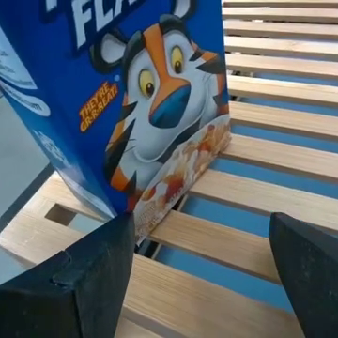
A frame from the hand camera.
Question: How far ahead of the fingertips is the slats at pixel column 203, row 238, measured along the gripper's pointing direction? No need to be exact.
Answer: 1 centimeter or so.

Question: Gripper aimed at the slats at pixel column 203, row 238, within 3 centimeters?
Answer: yes

